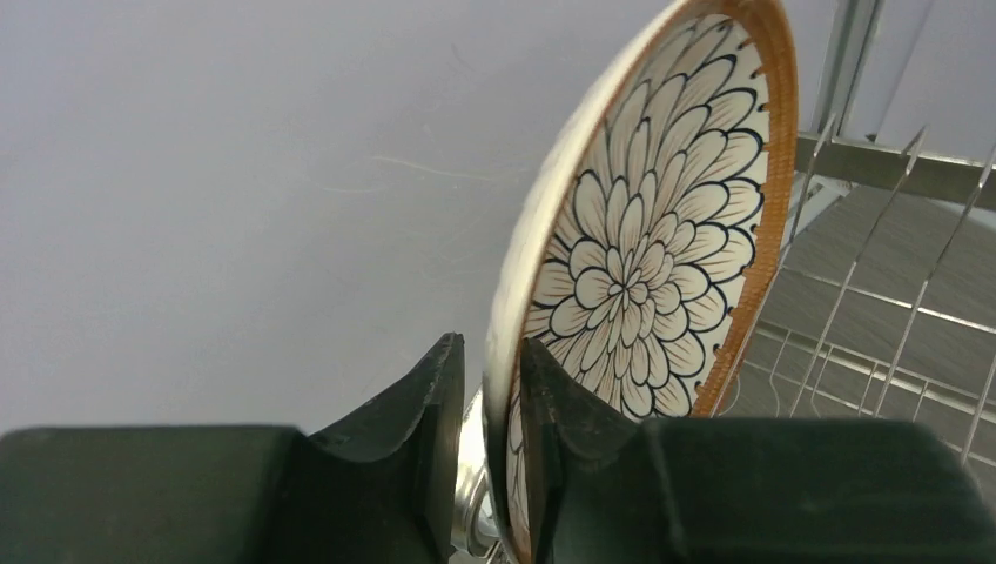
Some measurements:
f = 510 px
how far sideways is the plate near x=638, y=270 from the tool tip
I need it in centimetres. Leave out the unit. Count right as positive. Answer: 6.2
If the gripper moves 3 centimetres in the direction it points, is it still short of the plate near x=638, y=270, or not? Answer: Yes
